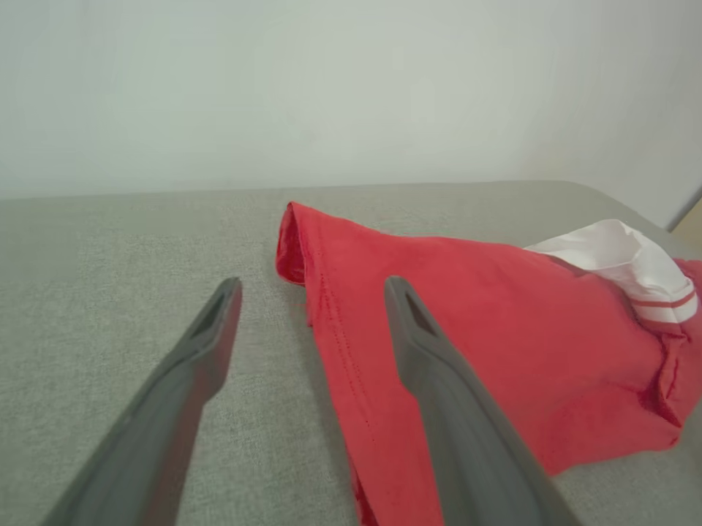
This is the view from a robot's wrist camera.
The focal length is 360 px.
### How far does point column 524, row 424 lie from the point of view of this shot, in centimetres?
Roughly 19.6 centimetres

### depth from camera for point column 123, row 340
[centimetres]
Roughly 19.2 centimetres

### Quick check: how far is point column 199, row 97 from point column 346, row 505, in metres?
Roughly 0.473 metres

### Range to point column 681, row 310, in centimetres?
Roughly 25.2 centimetres

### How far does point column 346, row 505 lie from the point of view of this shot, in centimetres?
Roughly 16.2 centimetres

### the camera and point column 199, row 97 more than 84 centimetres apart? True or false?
False

